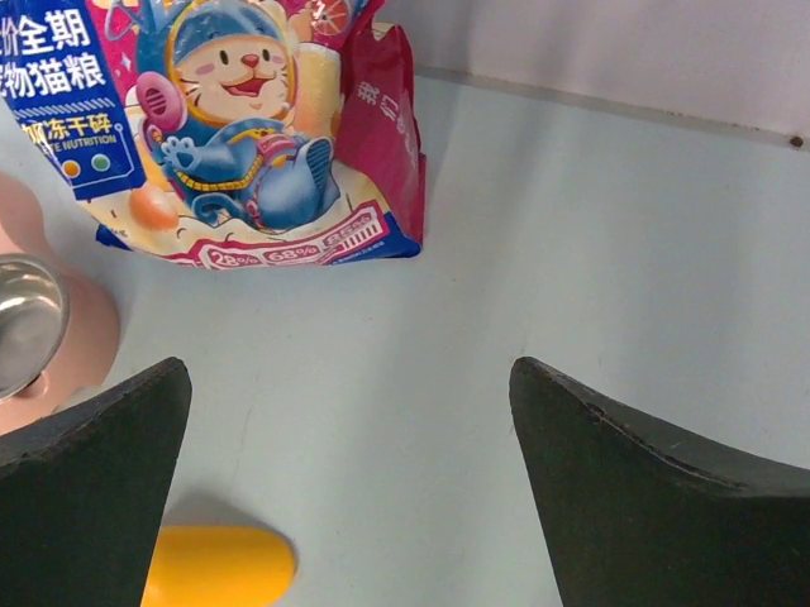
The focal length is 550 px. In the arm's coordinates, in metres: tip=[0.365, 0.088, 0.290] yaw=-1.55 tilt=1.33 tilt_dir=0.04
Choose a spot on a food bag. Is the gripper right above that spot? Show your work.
Food bag: at (215, 114)
Going straight down, the gripper lands at: (395, 492)
Error right in the picture ~ -0.095 m
Error up in the picture ~ 0.206 m
Picture right, in the arm's axes = (cos(yaw), sin(yaw)) = (cos(-1.55), sin(-1.55)) = (0.021, -1.000)
Picture up, in the arm's axes = (-sin(yaw), cos(yaw)) = (1.000, 0.021)
Move = error right * picture right + error up * picture up = -0.095 * (0.021, -1.000) + 0.206 * (1.000, 0.021) = (0.204, 0.099) m
Target = tip + move = (0.365, 0.088) + (0.204, 0.099) = (0.569, 0.187) m
Length of the move = sqrt(0.204**2 + 0.099**2) = 0.227 m
Lined up (within 0.02 m)? 0.227 >= 0.02, so no
